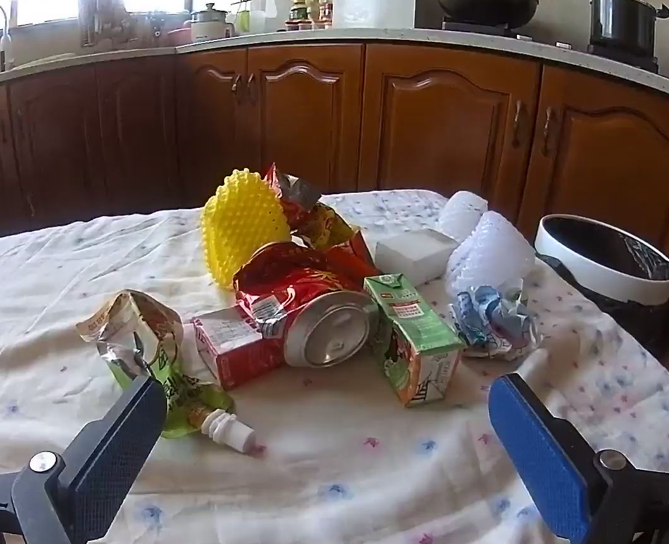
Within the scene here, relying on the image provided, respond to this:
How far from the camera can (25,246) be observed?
1.328 feet

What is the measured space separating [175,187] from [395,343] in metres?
1.58

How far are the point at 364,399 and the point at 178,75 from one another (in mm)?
1580

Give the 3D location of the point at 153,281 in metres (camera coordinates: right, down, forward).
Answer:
(-0.174, 0.009, 0.350)

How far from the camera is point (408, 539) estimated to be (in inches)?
6.17

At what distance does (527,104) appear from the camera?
0.75m

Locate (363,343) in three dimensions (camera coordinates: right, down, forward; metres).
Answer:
(0.022, 0.053, 0.288)

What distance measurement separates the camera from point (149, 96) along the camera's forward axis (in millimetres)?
1335

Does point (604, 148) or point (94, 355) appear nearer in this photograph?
point (94, 355)

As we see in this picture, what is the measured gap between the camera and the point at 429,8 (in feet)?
3.54

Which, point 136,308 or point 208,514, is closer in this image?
point 208,514

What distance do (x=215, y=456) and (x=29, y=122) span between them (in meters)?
1.40

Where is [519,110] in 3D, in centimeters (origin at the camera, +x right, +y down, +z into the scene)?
(41.9, -36.2, 76.4)

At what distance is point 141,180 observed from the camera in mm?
1441

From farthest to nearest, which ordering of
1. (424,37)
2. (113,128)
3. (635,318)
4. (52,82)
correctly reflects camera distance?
(113,128), (52,82), (424,37), (635,318)

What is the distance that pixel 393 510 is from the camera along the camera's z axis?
0.17 m

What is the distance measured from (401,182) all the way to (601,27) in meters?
0.74

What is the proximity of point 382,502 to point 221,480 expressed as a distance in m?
0.09

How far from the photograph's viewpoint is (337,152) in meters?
1.10

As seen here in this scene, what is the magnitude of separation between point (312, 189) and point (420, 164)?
0.67 metres

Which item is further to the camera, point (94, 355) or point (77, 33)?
point (77, 33)

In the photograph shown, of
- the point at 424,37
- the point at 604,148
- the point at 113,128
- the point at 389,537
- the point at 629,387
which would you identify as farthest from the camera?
the point at 113,128

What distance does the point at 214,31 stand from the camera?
4.828 feet
